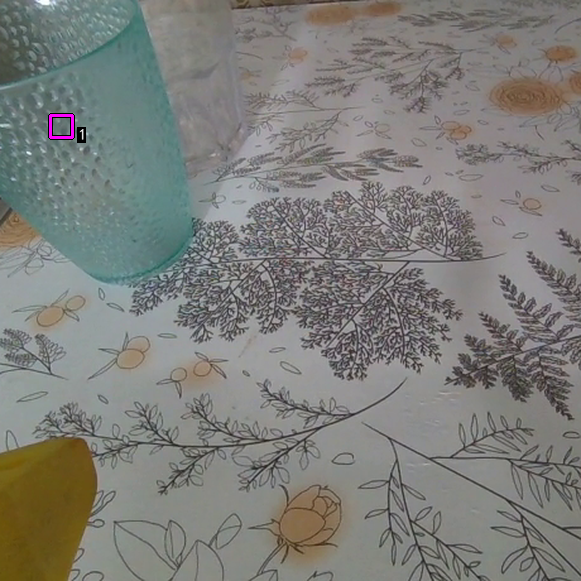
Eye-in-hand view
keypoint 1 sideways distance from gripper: left: 83 mm
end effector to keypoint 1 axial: 83 mm
